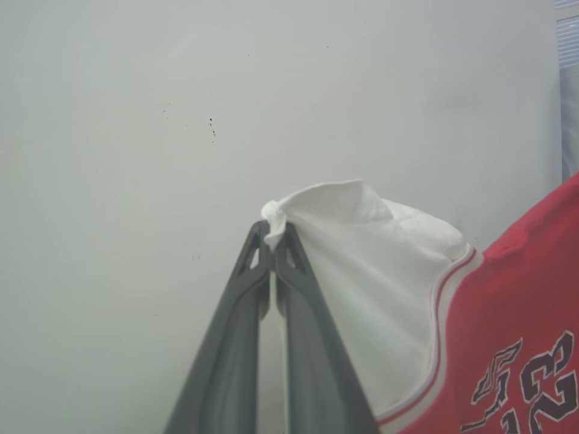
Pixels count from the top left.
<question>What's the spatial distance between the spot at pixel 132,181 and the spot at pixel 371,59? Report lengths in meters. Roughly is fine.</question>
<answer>0.60 meters or so.</answer>
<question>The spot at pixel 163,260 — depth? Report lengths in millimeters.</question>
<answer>The depth is 587 millimeters.</answer>
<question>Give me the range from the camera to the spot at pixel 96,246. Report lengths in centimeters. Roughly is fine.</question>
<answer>The spot at pixel 96,246 sits about 55 centimeters away.</answer>
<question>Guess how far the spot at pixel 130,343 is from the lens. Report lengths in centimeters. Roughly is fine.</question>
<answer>Maybe 58 centimeters.</answer>
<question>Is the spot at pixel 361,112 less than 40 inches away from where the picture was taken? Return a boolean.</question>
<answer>true</answer>
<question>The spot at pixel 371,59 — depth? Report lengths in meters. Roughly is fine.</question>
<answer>Approximately 0.70 meters.</answer>
